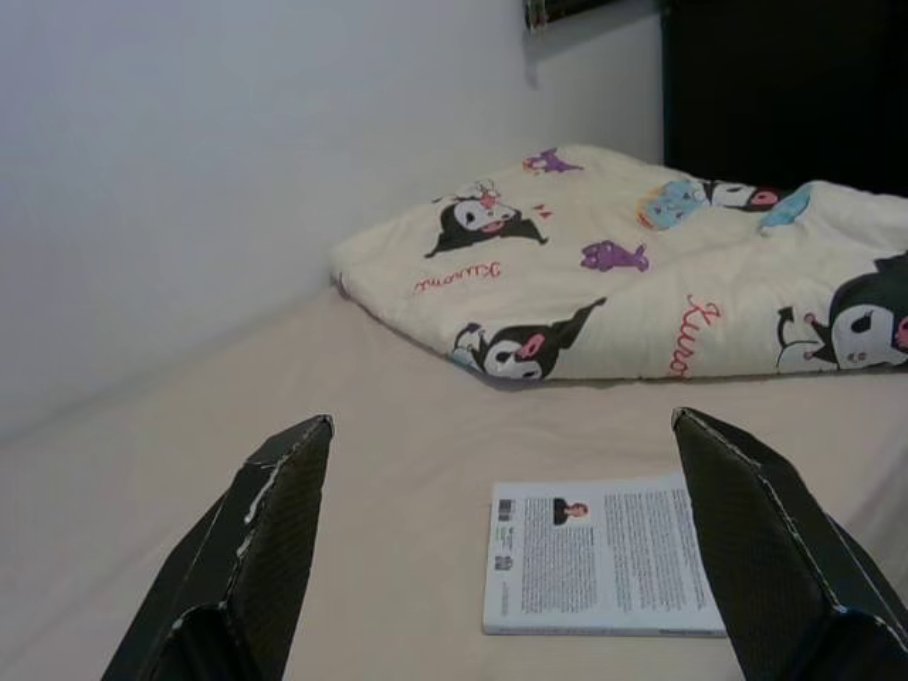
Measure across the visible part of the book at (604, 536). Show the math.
Physical size ≈ 14.6 cm
Opposite edges: (603, 635), (605, 481)
Size in pixels = √((605 - 603)² + (635 - 481)²) = 154 px
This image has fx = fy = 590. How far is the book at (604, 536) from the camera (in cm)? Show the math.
Depth = focal length · physical size / size in pixels = 590 · 14.6 / 154 = 55.9 cm
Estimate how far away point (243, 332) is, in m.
1.019
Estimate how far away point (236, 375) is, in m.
0.918
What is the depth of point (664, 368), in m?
0.724
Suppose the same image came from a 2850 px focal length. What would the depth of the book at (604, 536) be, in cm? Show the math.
Depth = focal length · physical size / size in pixels = 2850 · 14.6 / 154 = 270.2 cm
